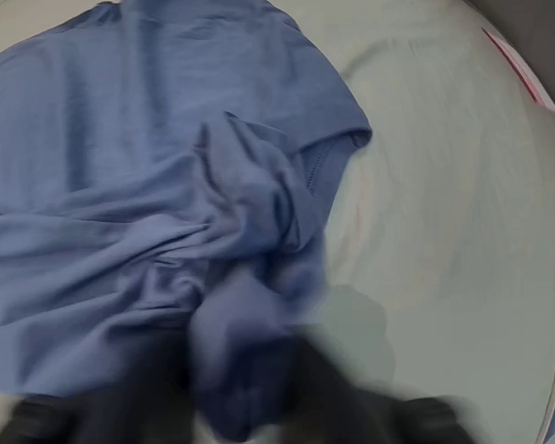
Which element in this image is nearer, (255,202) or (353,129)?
(255,202)

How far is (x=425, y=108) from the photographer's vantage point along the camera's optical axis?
0.184 metres

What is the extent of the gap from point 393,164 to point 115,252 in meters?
0.177

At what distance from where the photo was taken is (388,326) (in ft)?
0.418

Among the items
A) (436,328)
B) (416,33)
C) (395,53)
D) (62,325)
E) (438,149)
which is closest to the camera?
(62,325)

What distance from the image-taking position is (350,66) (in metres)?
0.185

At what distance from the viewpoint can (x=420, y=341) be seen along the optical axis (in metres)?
0.127

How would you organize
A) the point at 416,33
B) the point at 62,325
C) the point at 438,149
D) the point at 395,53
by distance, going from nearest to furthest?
the point at 62,325 → the point at 438,149 → the point at 395,53 → the point at 416,33

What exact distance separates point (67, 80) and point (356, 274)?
0.878 feet

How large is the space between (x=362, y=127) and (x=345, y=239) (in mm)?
76

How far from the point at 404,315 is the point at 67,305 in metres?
0.191

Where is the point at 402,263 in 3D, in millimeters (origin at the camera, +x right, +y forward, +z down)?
(74, 139, 25)

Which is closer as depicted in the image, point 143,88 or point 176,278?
point 176,278

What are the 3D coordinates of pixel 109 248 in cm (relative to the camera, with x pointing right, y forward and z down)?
(-8.7, 11.2, 1.5)

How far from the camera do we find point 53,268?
0.350 feet

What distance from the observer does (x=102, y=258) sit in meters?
0.109

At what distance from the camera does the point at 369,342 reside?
0.406ft

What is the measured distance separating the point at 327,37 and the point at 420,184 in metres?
0.160

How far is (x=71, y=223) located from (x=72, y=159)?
5.0 centimetres

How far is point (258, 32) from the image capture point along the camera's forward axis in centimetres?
17.3

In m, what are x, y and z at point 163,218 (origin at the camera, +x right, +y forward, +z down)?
(-0.058, 0.121, -0.002)

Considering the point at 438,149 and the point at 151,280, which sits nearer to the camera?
the point at 151,280

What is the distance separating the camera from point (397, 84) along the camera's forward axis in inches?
7.38
